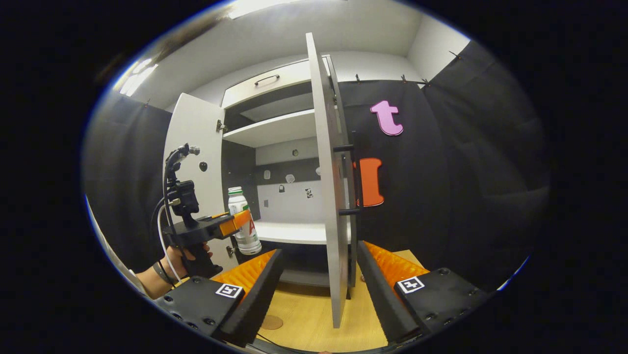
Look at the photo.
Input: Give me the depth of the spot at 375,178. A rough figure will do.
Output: 92 centimetres from the camera.
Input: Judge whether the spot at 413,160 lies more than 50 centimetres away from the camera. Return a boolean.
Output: True
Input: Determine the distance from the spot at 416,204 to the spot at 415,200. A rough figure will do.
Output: My estimate is 3 centimetres.
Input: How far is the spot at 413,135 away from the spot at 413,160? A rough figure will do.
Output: It's about 18 centimetres.
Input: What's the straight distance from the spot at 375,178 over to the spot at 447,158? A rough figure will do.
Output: That's roughly 54 centimetres.
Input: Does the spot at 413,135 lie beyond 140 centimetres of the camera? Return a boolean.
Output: False
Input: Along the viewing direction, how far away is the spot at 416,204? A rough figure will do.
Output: Depth: 83 centimetres.
